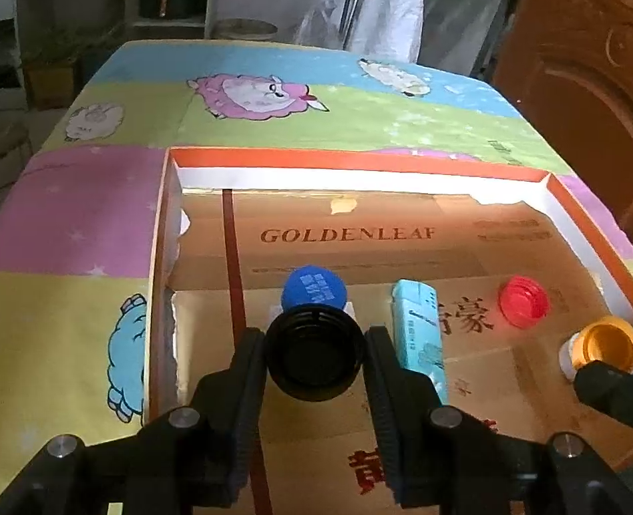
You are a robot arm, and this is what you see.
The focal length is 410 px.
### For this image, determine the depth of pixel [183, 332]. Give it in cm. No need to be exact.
17 cm from the camera.

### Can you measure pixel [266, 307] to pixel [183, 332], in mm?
About 41 mm, straight-line.

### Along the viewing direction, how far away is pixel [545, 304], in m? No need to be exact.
0.21 m from the camera.

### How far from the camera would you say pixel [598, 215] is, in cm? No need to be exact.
Estimated at 34 cm.

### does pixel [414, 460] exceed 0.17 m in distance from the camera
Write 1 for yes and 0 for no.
0

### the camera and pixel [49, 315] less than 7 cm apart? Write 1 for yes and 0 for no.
0

